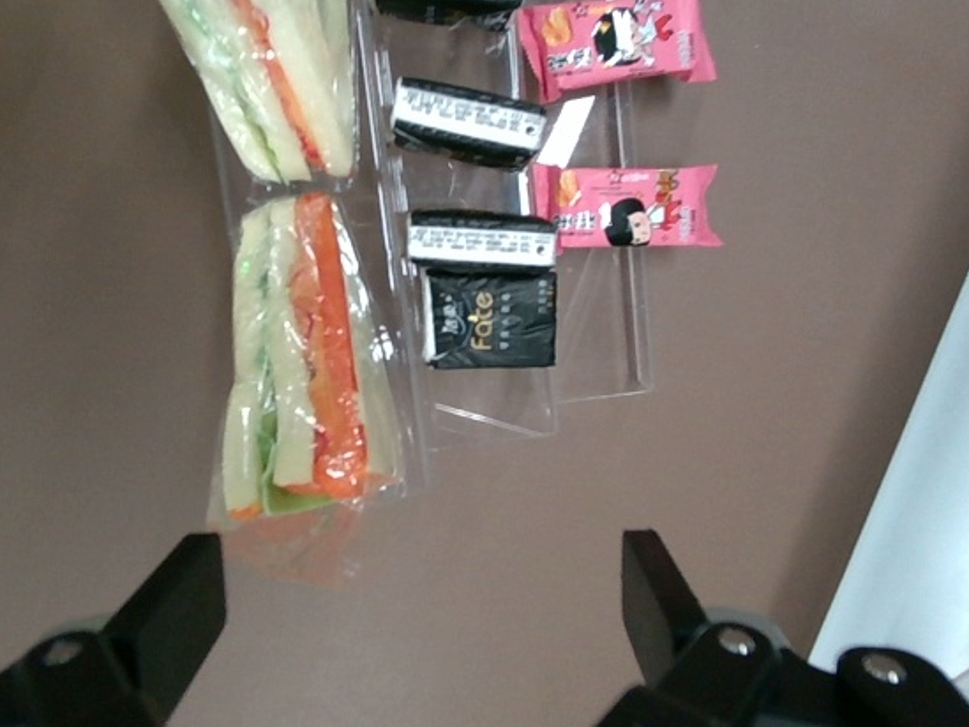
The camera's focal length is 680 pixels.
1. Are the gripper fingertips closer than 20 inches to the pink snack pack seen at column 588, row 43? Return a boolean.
true
